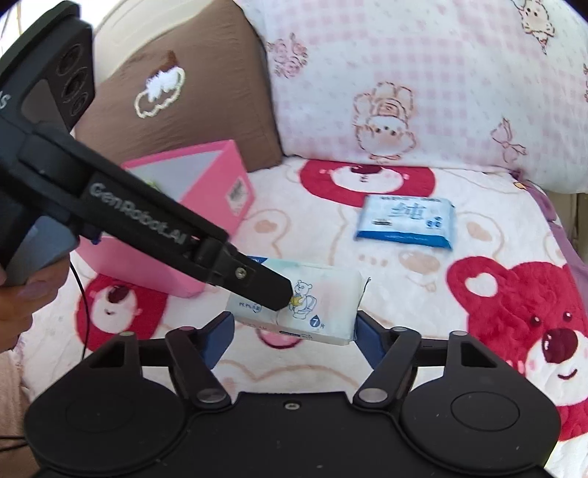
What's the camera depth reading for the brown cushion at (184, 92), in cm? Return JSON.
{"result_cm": 40.7}
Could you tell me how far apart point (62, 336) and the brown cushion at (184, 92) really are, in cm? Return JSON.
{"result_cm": 47.5}
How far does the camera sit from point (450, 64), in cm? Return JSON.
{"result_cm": 27.6}
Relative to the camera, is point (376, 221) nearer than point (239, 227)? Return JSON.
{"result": true}
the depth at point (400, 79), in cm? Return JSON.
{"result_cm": 32.2}
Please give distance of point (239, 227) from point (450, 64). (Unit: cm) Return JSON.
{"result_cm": 41.0}
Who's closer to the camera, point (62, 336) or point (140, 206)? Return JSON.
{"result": "point (140, 206)"}
